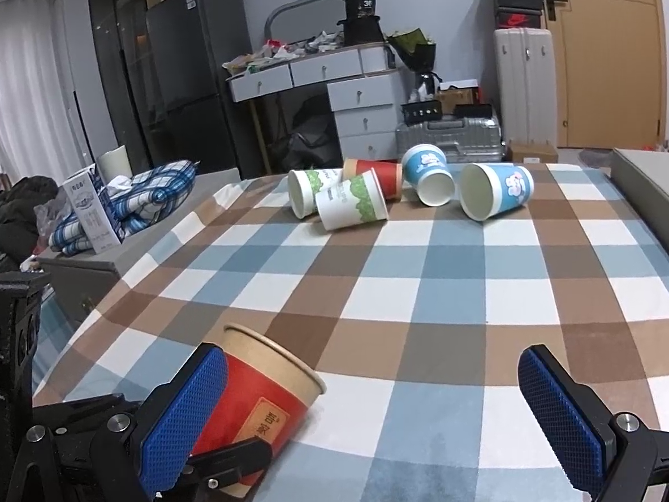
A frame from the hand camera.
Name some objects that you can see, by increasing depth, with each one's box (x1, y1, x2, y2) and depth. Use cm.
1. white box: [63, 166, 121, 253], 36.6 cm
2. blue paper cup: [459, 164, 534, 221], 38.8 cm
3. white green paper cup: [315, 169, 388, 231], 42.0 cm
4. blue plaid blanket: [49, 160, 197, 256], 44.5 cm
5. blue paper cup: [400, 144, 456, 207], 46.4 cm
6. white green paper cup: [288, 169, 342, 220], 46.7 cm
7. gray suitcase: [495, 28, 559, 146], 134.4 cm
8. gray suitcase: [396, 117, 504, 163], 140.8 cm
9. cardboard box: [507, 141, 558, 164], 144.9 cm
10. cardboard box: [434, 88, 475, 115], 147.1 cm

